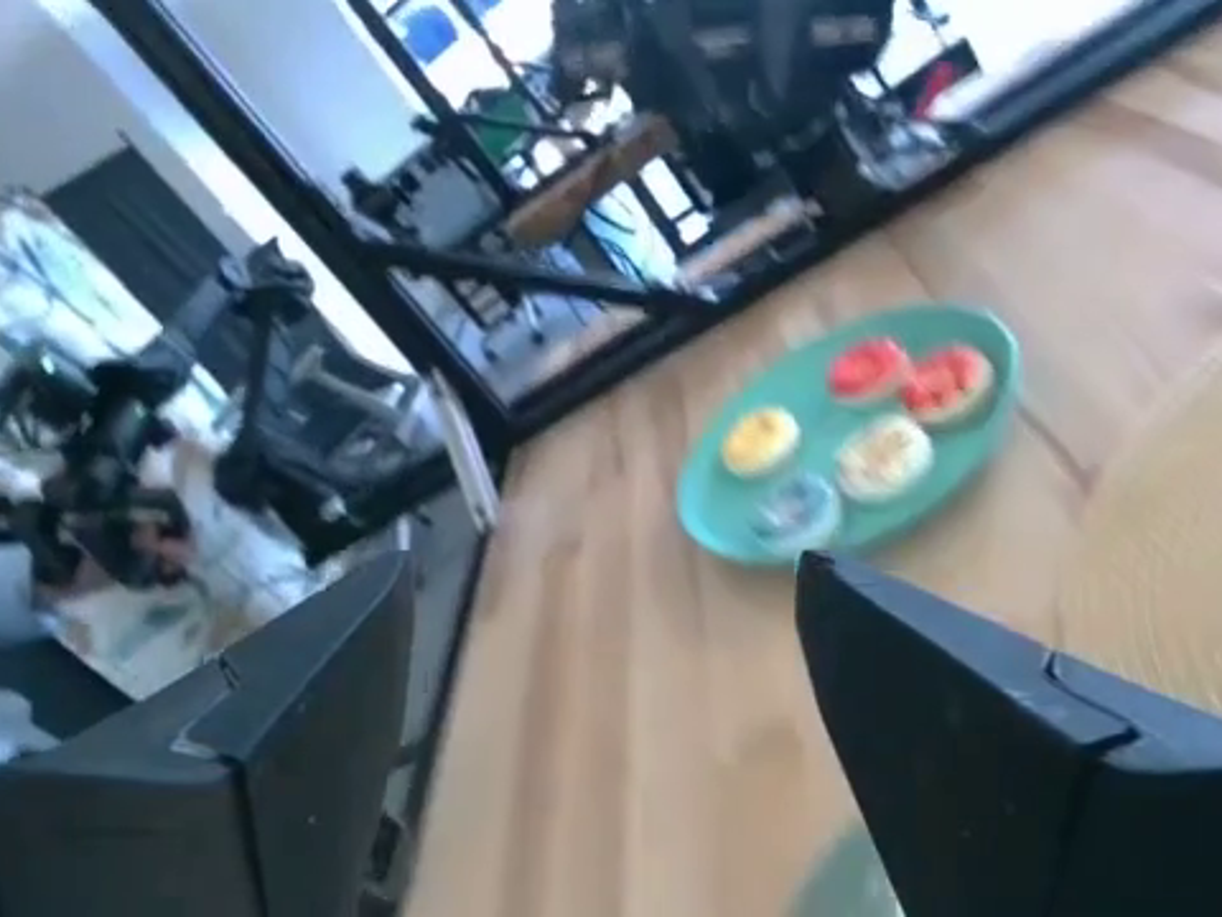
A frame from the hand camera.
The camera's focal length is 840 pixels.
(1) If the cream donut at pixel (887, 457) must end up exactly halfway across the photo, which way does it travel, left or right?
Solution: left
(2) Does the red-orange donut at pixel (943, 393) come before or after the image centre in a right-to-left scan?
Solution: before
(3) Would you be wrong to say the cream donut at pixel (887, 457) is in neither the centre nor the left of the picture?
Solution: no
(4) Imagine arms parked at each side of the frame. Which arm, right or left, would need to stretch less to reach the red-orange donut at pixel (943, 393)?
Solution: right
